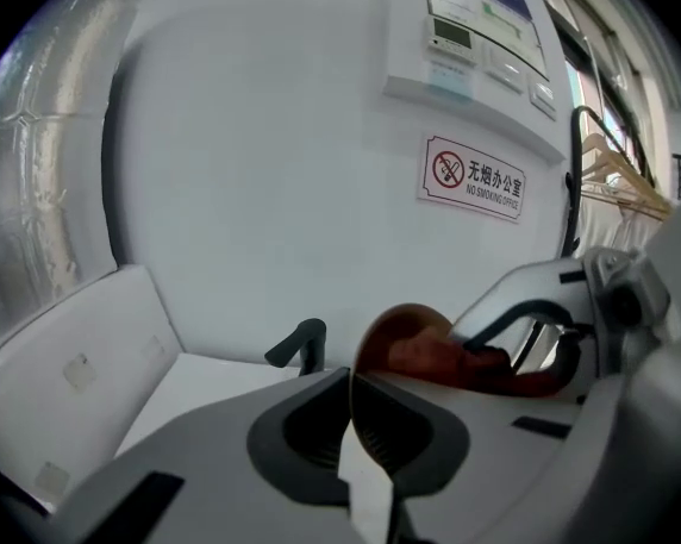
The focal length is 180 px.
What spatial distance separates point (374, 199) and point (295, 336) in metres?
0.246

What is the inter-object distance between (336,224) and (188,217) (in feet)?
0.947

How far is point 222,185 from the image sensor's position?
0.884 feet

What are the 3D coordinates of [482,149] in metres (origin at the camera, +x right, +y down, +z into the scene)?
(0.263, -0.233, 0.245)

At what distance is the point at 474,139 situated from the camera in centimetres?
24.0

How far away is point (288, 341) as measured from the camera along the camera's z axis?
22.0cm

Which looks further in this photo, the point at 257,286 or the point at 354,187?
the point at 257,286

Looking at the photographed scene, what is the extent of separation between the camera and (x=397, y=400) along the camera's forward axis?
68mm

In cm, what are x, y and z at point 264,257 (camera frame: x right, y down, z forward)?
(-13.9, -2.7, 31.6)

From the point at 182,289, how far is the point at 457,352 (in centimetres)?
49.7

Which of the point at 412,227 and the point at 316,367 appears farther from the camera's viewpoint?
the point at 412,227

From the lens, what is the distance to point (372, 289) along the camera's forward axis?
340 millimetres

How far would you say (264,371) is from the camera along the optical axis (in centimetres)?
34.8

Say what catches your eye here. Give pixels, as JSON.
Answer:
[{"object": "cloth", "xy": [437, 358]}, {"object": "bowl", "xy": [395, 327]}]

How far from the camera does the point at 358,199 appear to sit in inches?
11.28

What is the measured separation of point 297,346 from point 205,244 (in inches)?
10.71

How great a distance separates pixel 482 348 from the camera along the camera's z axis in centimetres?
9.2

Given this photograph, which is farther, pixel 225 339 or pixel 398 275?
pixel 225 339
